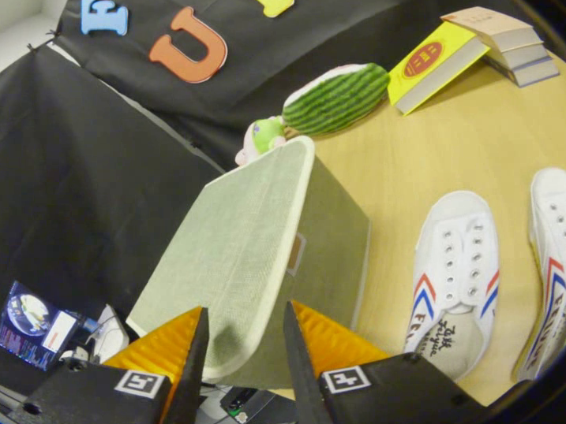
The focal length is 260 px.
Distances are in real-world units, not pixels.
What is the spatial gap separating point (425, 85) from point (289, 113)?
1.165 ft

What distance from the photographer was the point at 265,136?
70.2cm

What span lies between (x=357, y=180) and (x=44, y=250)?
4.063 feet

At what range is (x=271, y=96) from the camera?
878mm

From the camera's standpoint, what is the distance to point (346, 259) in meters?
0.28

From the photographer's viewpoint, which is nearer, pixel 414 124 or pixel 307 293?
pixel 307 293

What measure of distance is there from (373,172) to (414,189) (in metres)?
0.10

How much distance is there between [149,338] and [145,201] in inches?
43.57

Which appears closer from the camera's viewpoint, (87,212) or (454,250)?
(454,250)

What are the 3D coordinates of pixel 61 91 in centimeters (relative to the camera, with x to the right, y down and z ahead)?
(-106.2, -70.7, 78.4)

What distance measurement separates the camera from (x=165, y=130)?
1.12 m

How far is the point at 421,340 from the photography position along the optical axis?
0.20 metres

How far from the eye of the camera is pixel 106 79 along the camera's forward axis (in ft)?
3.14

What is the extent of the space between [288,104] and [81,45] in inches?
50.49

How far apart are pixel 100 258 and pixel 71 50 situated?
53.78 inches

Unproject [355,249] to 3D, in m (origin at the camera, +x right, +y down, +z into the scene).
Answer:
(0.089, 0.052, 0.305)

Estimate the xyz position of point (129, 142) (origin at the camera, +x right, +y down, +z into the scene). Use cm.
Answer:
(-68.9, -37.3, 99.7)

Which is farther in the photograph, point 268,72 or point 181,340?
point 268,72

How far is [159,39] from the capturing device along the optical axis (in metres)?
0.74

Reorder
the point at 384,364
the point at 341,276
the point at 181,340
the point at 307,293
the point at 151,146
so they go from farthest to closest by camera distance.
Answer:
the point at 151,146, the point at 341,276, the point at 307,293, the point at 181,340, the point at 384,364

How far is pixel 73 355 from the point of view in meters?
0.62

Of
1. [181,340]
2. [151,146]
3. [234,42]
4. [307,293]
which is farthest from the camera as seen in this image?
[151,146]

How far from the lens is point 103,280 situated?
93.1cm
